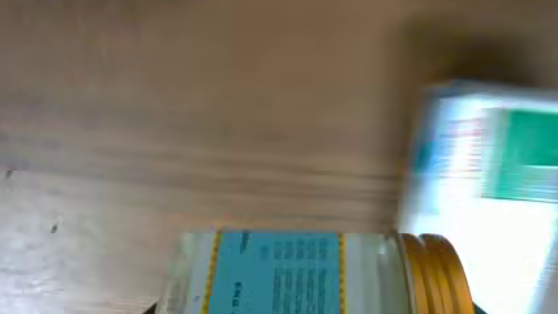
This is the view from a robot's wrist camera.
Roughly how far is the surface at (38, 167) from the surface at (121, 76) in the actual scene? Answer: I get 0.056 metres.
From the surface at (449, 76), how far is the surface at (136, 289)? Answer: My estimate is 0.171 metres.
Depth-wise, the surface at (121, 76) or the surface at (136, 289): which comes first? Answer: The nearer one is the surface at (121, 76).
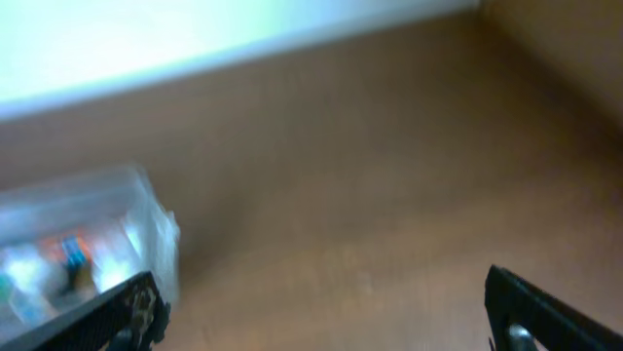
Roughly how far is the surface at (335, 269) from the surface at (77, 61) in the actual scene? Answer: I get 0.558 metres.
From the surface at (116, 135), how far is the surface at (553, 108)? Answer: My estimate is 0.669 metres.
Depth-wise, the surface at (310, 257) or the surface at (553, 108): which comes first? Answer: The nearer one is the surface at (310, 257).
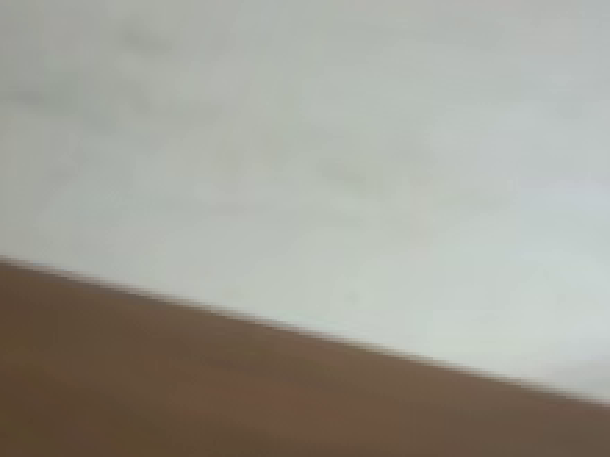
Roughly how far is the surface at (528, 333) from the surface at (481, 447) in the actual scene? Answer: I get 0.125 metres.
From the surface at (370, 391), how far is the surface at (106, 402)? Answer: My estimate is 0.187 metres.
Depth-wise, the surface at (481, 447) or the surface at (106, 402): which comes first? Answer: The nearer one is the surface at (106, 402).
